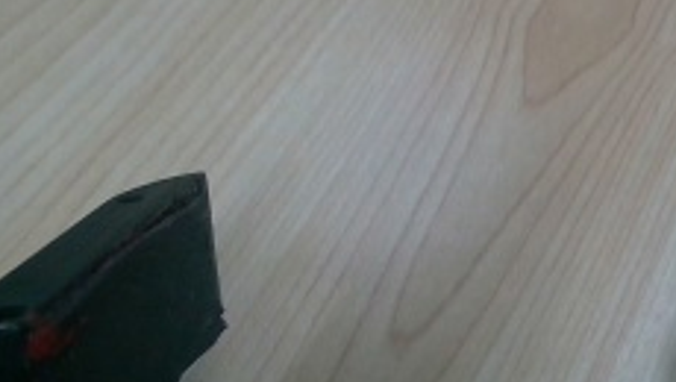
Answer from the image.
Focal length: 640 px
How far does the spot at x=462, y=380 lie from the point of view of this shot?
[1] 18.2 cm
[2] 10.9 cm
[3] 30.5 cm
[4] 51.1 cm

2

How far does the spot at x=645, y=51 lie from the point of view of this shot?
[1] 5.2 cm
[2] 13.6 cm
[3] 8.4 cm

2

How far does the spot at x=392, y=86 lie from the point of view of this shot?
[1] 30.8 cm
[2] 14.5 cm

2

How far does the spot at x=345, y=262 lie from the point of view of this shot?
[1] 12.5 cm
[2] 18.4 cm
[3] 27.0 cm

1

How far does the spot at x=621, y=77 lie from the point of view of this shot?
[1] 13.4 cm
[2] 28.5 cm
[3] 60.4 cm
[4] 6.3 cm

1

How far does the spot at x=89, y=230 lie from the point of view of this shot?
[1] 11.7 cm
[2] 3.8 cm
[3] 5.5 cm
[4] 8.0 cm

4

